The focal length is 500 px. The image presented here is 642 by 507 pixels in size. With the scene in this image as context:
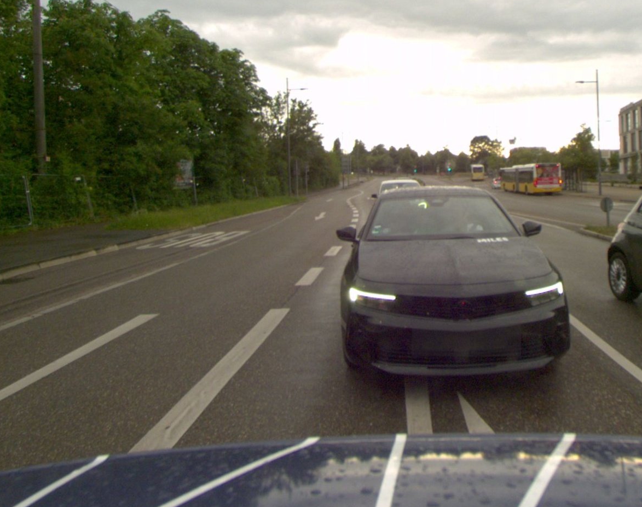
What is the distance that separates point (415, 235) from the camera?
5.92m

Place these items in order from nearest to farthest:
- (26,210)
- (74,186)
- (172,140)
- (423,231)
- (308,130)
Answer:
(423,231)
(26,210)
(74,186)
(172,140)
(308,130)

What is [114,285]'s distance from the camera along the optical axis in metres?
10.1

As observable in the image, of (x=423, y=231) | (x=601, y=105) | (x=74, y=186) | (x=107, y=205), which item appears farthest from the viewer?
(x=601, y=105)

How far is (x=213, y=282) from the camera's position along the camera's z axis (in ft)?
31.2

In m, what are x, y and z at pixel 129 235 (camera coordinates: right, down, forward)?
(-6.01, -0.77, 17.70)

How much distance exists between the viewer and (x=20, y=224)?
19043 mm

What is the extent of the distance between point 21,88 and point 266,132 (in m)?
35.2

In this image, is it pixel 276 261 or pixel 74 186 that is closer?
pixel 276 261

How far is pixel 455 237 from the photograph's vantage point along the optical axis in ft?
17.6

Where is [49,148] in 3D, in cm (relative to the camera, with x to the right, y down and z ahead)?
(-1204, -502, 2478)

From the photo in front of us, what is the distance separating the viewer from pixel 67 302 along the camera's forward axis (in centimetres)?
883

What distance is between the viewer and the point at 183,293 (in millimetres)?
8729

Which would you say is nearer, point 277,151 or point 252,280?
point 252,280

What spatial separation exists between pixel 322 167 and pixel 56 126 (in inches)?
1999

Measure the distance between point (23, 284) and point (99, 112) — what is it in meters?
15.1

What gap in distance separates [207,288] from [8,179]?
12974mm

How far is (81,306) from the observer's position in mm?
8372

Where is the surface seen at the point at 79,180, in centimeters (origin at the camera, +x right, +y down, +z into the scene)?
(-961, -321, 2230)

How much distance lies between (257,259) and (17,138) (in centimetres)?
1465

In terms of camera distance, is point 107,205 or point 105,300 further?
point 107,205

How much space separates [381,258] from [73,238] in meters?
15.1

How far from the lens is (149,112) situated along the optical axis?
26.7 m
